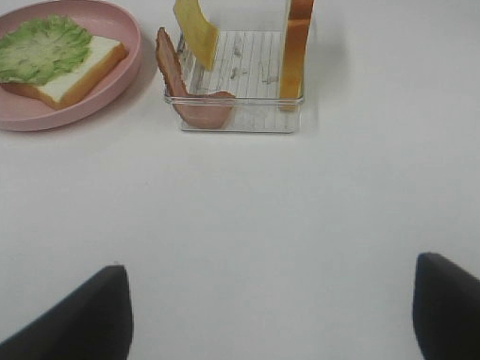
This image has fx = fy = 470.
> Cutting the photo along a vertical line between the brown bacon strip at (203, 116) and the bread slice at (67, 90), which half, left or right, would the brown bacon strip at (203, 116) end up in?
right
> With only leftward moves allowed in the camera's view, which of the brown bacon strip at (203, 116) or the bread slice at (67, 90) should be moved to close the gap between them?
the brown bacon strip
